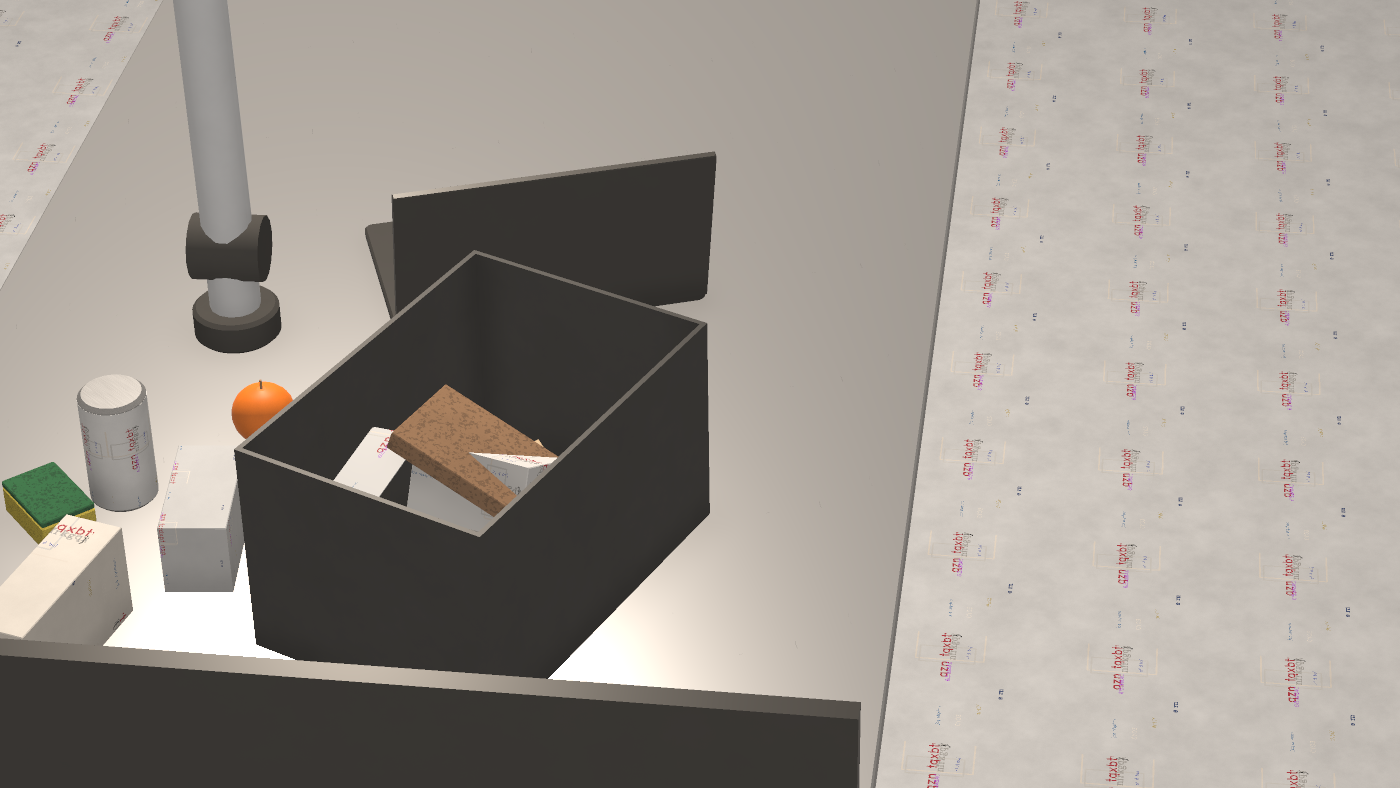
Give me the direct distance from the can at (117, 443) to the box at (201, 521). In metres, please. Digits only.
0.15

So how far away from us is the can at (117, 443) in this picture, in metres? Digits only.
3.18

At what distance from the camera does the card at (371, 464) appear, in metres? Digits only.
3.03

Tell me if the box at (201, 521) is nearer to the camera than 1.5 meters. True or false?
False.

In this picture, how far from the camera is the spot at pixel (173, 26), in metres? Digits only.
4.05

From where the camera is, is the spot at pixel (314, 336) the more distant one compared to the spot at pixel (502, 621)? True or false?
True.

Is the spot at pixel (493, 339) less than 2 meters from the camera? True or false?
False.

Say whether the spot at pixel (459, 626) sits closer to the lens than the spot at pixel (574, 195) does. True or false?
True.

